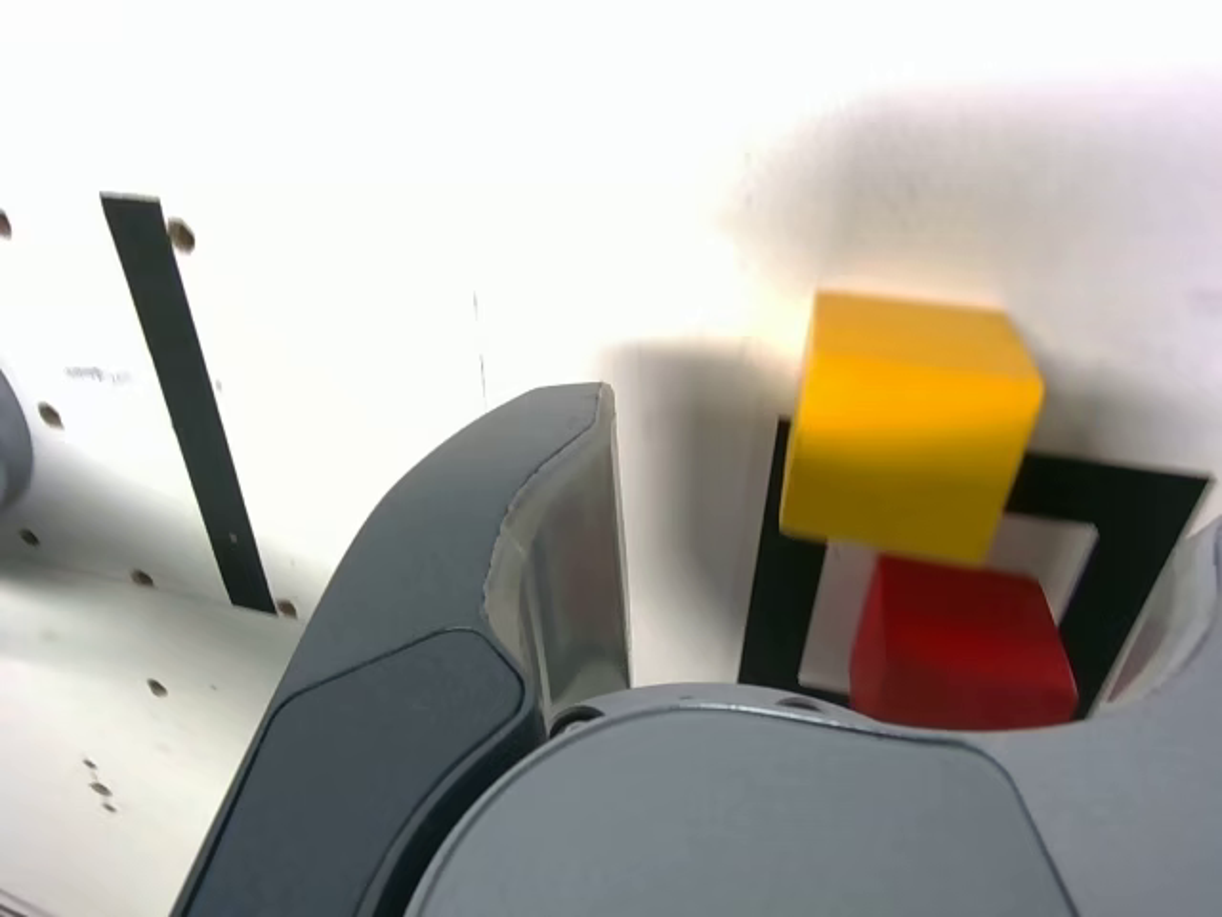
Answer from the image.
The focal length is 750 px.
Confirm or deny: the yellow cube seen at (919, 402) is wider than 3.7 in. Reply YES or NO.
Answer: NO.
